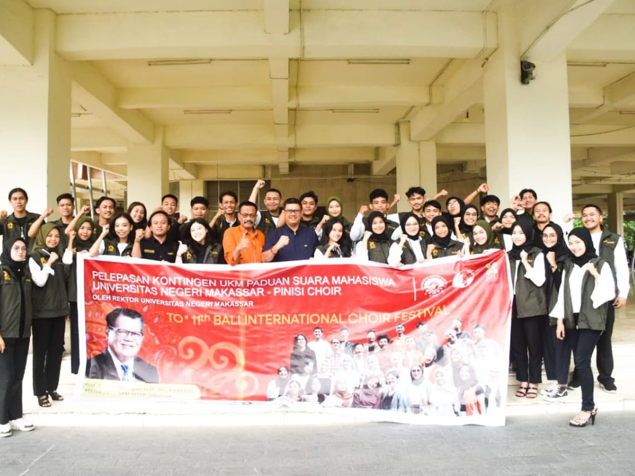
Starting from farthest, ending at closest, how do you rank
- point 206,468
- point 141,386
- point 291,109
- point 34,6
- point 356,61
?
point 291,109
point 356,61
point 34,6
point 141,386
point 206,468

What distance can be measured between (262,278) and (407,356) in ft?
4.25

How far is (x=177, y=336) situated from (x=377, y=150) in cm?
1122

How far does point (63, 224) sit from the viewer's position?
4.46 meters

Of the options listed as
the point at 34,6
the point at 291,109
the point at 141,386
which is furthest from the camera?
the point at 291,109

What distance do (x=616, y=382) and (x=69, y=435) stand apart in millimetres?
4652

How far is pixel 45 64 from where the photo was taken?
18.3ft

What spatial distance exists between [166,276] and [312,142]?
8.07m

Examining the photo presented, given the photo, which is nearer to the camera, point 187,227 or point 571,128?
point 187,227

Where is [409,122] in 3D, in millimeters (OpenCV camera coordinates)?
(2156, -2696, 11105)

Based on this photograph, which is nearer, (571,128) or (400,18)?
(400,18)

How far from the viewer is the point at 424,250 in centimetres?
422

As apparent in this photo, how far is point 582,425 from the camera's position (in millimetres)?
3533

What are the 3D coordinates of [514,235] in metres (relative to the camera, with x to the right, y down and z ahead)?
(1.65, -0.02, 3.99)

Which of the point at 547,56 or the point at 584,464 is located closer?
the point at 584,464

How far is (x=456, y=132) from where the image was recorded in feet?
37.1

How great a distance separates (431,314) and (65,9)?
5.55 m

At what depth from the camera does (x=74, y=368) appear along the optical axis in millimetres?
3982

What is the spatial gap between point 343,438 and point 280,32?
468 cm

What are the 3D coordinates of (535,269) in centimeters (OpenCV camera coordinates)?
(178, 26, 389)

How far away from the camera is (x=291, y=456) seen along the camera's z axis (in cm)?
306

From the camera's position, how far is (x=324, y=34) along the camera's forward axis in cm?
589

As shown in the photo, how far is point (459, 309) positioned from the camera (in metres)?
3.73
